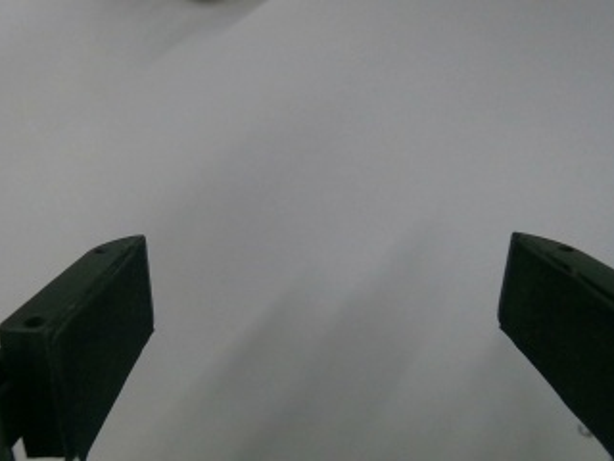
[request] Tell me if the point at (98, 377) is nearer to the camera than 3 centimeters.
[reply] no
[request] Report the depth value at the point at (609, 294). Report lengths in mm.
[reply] 73 millimeters
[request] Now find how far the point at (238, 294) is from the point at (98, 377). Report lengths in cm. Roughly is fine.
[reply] 7 centimeters
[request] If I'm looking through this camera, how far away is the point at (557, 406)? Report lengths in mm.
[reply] 120 millimeters
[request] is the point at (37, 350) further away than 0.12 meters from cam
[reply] no
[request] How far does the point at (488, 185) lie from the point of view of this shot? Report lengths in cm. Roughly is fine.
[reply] 16 centimeters
